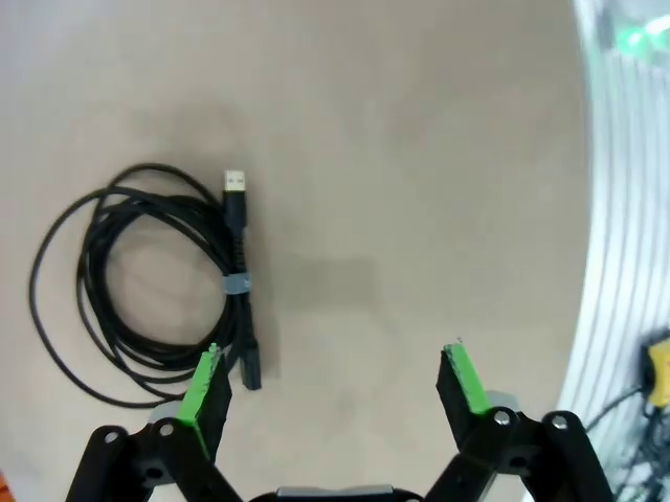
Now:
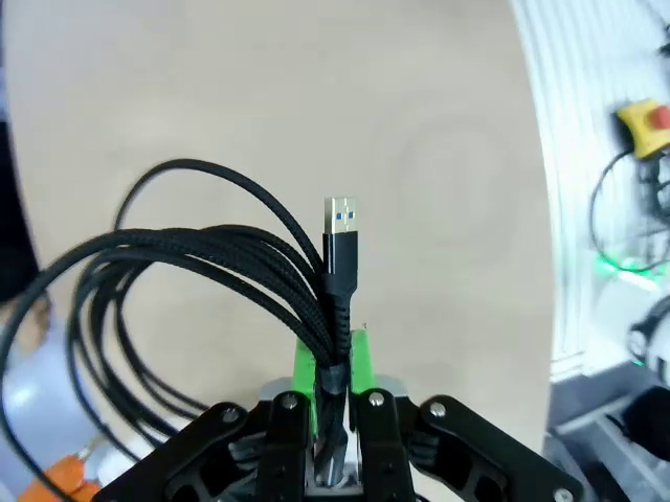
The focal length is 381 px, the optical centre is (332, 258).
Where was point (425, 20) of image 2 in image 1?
[454, 285]
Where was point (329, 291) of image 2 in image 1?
moved
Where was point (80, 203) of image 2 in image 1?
[2, 351]
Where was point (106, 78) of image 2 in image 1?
[26, 227]
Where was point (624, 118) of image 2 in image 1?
[655, 359]
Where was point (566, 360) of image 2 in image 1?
out of view
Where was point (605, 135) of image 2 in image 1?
[626, 368]
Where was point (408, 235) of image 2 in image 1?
out of view
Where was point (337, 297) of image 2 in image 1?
moved
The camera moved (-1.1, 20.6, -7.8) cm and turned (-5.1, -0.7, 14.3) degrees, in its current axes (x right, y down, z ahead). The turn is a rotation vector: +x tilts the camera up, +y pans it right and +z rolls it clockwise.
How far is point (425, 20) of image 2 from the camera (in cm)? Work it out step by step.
Same point in image 1: (454, 285)
Lens distortion: too large to triangulate
Estimated depth: about 30.9 cm
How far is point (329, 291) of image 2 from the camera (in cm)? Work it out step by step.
Same point in image 1: it moved, so can't triangulate
Estimated depth: about 12.8 cm
